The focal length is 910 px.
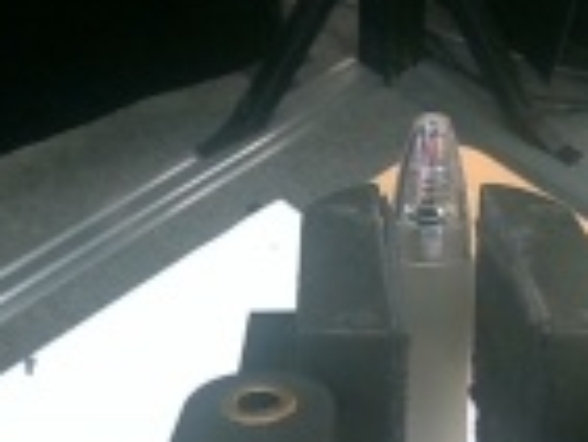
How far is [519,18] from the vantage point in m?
1.363

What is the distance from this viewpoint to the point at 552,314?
0.253ft

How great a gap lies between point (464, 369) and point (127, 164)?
1.389 m

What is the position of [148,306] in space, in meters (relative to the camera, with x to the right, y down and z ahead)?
(-0.057, 0.034, 0.362)

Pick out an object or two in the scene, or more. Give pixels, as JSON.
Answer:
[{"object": "clear pen", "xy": [431, 398]}]

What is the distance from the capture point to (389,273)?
0.089m

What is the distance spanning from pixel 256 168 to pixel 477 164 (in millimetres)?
1013

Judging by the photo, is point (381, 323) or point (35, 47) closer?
point (381, 323)

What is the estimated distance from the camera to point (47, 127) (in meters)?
1.311

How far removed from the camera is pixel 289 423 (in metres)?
0.071

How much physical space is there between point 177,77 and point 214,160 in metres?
0.147

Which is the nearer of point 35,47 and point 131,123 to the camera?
point 35,47

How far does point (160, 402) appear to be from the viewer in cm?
33.1

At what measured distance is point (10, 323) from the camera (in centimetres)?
124.7

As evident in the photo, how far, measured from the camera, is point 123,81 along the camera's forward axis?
133.6 centimetres

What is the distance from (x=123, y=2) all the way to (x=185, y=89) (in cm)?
31.5

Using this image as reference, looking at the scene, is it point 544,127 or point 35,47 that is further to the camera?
point 544,127

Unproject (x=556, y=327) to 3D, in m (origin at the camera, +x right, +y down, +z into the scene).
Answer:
(0.023, 0.009, 0.076)
